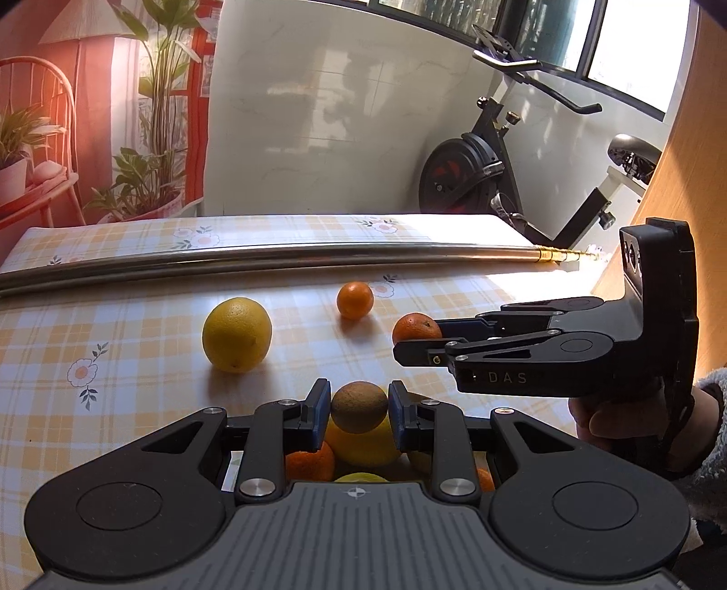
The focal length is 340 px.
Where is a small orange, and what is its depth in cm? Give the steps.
Pixel: (354, 300)
Endpoints: (355, 281), (355, 320)
Span in the image = 320 - 281 = 39 px
Real span ≈ 3.7 cm
Depth = focal length · real span / span in the image = 340 · 3.7 / 39 = 32.3 cm
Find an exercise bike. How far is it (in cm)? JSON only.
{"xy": [468, 174], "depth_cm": 122.2}
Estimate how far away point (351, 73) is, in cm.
116.8
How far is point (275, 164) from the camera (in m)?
1.331
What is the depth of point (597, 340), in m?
0.144
